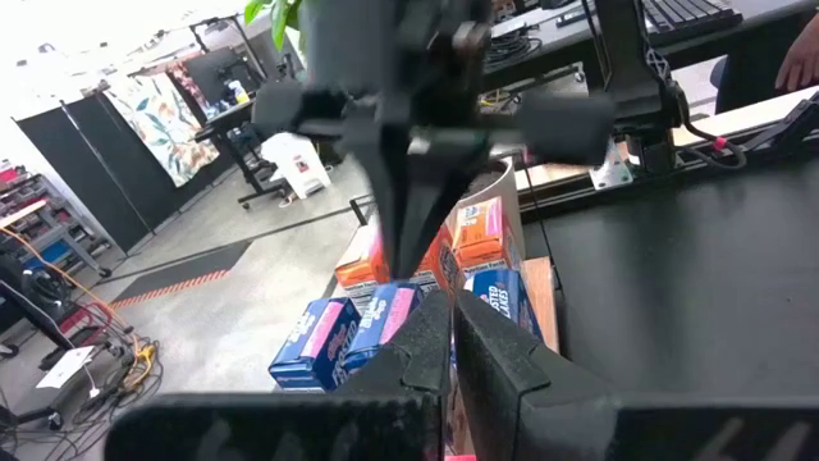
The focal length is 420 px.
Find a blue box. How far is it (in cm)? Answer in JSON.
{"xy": [397, 296], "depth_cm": 30.2}
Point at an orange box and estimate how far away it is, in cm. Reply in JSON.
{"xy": [362, 273], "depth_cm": 37.4}
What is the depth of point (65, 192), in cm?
431.1
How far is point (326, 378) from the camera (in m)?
0.295
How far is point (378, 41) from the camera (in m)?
0.147
